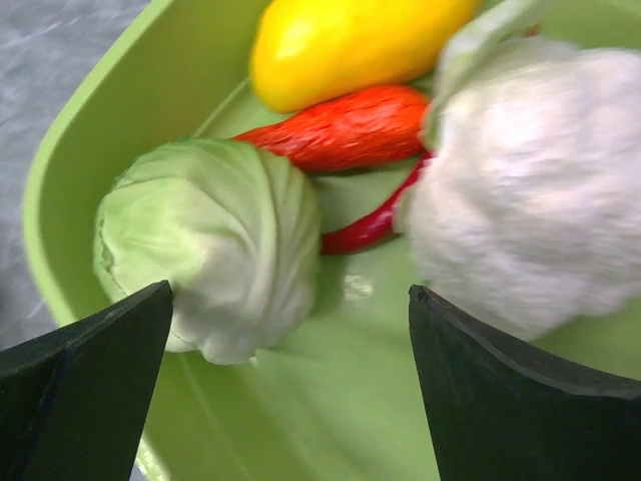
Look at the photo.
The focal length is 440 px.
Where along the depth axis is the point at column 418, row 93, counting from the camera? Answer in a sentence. It's about 202 millimetres away.
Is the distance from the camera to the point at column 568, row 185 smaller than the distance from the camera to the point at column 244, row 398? yes
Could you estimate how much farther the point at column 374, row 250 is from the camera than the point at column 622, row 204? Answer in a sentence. It's 102 millimetres farther away.
